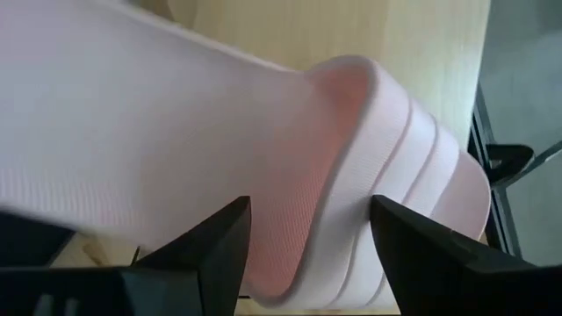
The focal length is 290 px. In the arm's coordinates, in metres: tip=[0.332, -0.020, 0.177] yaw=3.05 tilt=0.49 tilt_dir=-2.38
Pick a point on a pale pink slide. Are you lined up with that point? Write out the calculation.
Pale pink slide: at (159, 125)
Spot straight below the gripper: (313, 207)
Error right in the image ~ -0.058 m
Error up in the image ~ 0.034 m
Image right, in the arm's axes = (cos(yaw), sin(yaw)) = (cos(3.05), sin(3.05)) = (-0.996, 0.091)
Image up, in the arm's axes = (-sin(yaw), cos(yaw)) = (-0.091, -0.996)
Move = error right * image right + error up * image up = -0.058 * (-0.996, 0.091) + 0.034 * (-0.091, -0.996) = (0.055, -0.039) m
Goal = tip + move = (0.332, -0.020) + (0.055, -0.039) = (0.387, -0.059) m
Length of the move = sqrt(0.055**2 + (-0.039)**2) = 0.067 m
Lined up (within 0.02 m)? 0.067 >= 0.02, so no
